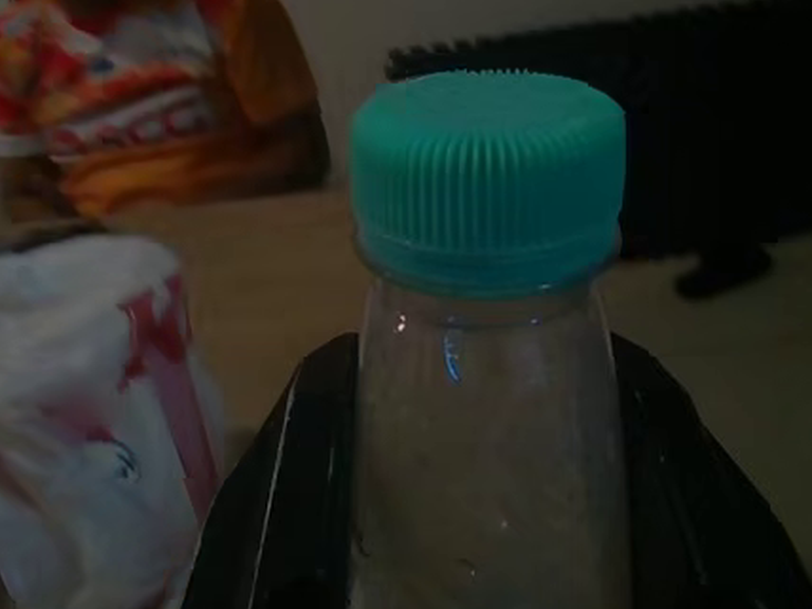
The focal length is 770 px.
the green ribbed cap physical width (millimetres)	26
the white plastic bag depth value (millimetres)	260
the white plastic bag located at column 46, row 365 / the green ribbed cap located at column 488, row 175 distance (millimetres)	240
